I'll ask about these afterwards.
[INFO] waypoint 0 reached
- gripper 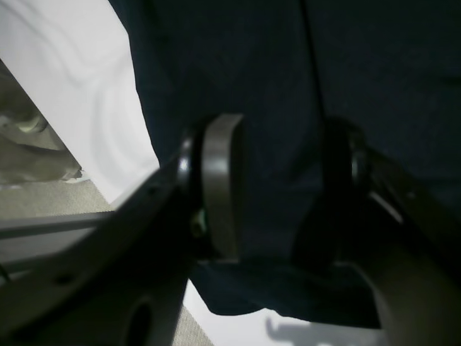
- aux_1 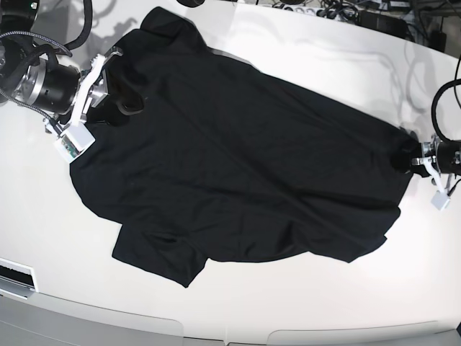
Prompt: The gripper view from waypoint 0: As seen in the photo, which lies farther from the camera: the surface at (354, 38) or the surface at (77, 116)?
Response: surface at (77, 116)

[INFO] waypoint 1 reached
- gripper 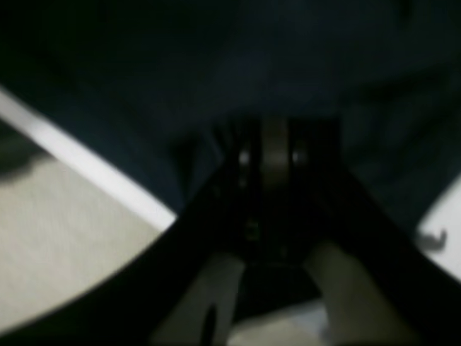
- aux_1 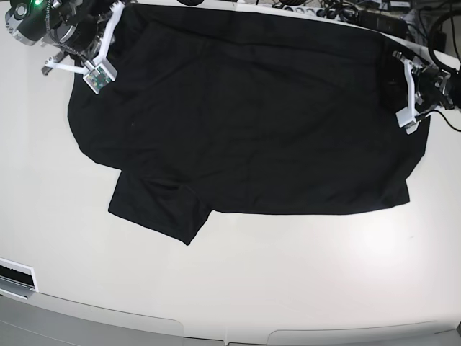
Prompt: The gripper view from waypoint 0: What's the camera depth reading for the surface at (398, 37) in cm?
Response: 24.6

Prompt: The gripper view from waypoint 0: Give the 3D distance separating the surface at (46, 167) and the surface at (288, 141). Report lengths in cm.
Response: 108.9

